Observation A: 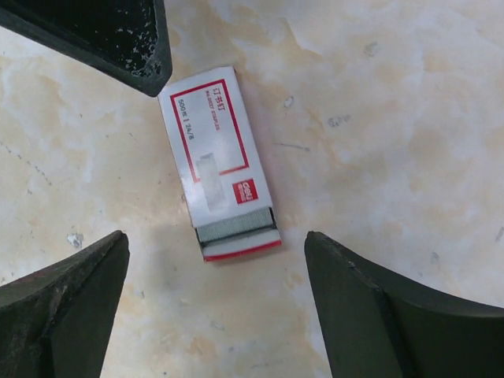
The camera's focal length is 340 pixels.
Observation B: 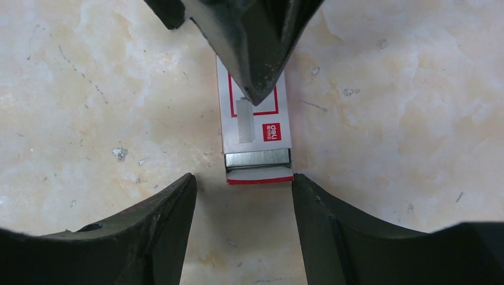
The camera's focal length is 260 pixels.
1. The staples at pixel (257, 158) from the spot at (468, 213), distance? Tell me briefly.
The distance separating the staples at pixel (257, 158) and the spot at (468, 213) is roughly 13.2cm.
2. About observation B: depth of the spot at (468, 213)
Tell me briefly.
The range from the camera to the spot at (468, 213) is 15.3cm.
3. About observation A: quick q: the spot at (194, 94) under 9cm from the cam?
nope
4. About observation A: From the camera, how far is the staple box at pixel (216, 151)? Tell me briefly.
The staple box at pixel (216, 151) lies at roughly 15.7cm from the camera.
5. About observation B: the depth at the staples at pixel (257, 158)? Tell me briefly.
The estimated depth of the staples at pixel (257, 158) from the camera is 14.6cm.
